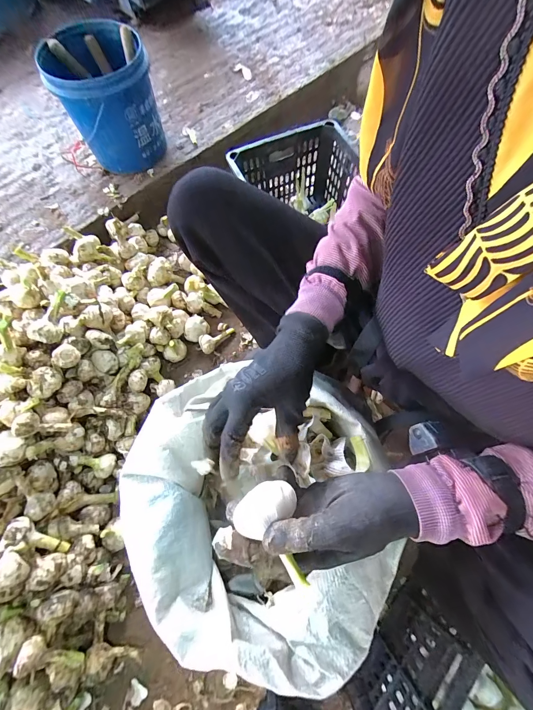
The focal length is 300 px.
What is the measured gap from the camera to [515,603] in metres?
0.251

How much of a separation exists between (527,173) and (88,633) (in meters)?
0.870

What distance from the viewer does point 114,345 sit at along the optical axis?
0.645 m

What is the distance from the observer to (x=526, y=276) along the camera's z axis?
0.502 ft

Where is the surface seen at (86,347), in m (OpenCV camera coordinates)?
(-0.371, -0.015, 0.610)

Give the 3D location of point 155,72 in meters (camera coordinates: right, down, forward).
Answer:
(-0.377, -0.967, 1.011)

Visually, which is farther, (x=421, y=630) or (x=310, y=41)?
(x=310, y=41)

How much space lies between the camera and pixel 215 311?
796 mm

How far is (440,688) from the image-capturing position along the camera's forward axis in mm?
379

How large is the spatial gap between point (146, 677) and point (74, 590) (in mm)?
226

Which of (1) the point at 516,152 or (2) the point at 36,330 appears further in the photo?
(2) the point at 36,330

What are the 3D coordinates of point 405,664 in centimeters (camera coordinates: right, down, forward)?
(21.1, 47.0, 44.9)

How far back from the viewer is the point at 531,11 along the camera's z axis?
135 millimetres

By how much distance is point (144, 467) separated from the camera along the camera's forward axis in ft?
1.157

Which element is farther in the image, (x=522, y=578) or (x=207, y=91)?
(x=207, y=91)

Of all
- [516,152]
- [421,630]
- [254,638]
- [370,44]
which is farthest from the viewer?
[370,44]

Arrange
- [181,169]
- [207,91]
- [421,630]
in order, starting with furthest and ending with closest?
[207,91] → [181,169] → [421,630]

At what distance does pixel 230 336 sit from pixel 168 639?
584 mm

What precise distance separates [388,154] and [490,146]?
0.331 ft

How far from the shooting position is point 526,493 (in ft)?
0.820

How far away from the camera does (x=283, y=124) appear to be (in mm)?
1076

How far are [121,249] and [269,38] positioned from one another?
1.211 metres

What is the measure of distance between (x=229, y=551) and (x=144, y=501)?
0.132 m
